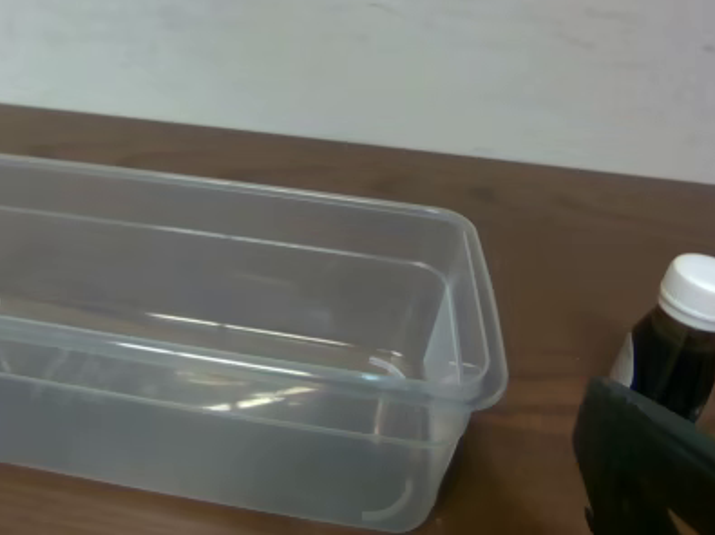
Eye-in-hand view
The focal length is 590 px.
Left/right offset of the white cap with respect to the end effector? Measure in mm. right: 172 mm
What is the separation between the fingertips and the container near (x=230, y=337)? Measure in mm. about 266 mm
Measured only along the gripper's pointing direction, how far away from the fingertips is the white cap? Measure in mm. about 133 mm
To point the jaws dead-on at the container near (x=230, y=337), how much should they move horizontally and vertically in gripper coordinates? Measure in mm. left: 34 mm, down: 148 mm
